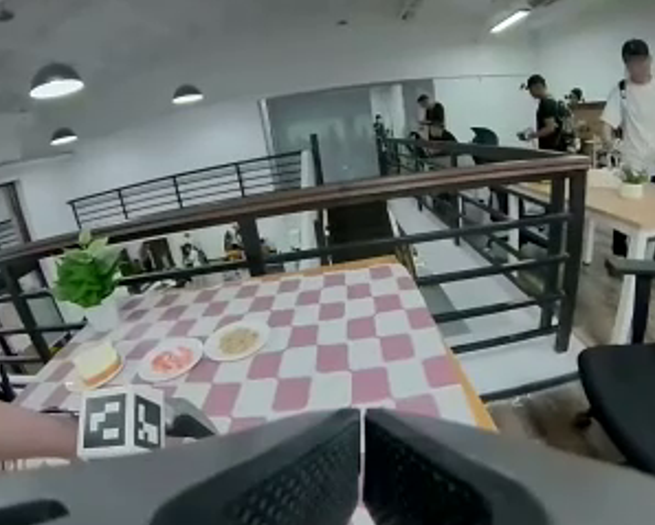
> What is the depth value of the surface at 605,293, in feet?
In this image, the depth of the surface at 605,293 is roughly 6.4 feet.
> checking depth order, the surface at 234,299 or the surface at 95,187 nearer the camera?
Comparing how far the surface at 234,299 and the surface at 95,187 are from the camera, the nearer is the surface at 234,299.
> Distance of the surface at 137,168 from the lens, in feet?
The estimated depth of the surface at 137,168 from the camera is 20.3 feet.
> depth of the surface at 104,170
Answer in feet.
The camera is separated from the surface at 104,170 by 20.0 feet.
